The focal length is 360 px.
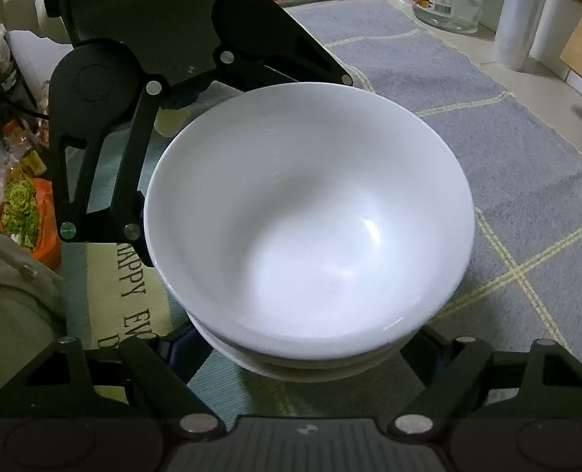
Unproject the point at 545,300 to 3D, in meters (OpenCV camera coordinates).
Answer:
(0.153, 0.040, 0.178)

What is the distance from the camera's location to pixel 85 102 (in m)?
0.126

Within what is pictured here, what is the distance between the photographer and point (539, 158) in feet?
0.803

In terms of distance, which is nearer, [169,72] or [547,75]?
[169,72]

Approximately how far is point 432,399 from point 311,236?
0.090 m

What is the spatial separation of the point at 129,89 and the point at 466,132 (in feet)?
0.816

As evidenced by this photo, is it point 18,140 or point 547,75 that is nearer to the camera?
point 547,75

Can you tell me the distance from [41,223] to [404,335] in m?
1.410

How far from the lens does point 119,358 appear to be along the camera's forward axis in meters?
0.088

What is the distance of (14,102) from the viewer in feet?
4.415

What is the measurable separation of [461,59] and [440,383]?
1.237 ft

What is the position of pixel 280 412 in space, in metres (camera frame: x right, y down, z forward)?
(-0.005, 0.084, 0.158)

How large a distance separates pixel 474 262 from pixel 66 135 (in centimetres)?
22.1

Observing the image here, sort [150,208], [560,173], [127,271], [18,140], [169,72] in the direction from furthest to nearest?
[18,140], [560,173], [127,271], [169,72], [150,208]

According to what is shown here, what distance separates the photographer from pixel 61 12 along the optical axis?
0.371 feet

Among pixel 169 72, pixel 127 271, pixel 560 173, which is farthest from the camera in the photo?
pixel 560 173

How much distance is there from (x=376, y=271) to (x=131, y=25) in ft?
0.486

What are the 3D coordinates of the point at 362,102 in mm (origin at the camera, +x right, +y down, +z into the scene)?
(27, -50, 129)

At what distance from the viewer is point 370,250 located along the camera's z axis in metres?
0.136

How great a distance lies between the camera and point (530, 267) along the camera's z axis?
0.191 metres

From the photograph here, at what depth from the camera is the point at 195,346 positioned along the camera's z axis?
11.2 centimetres

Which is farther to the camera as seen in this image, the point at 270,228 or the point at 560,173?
the point at 560,173

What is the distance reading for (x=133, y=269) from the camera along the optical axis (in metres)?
0.209
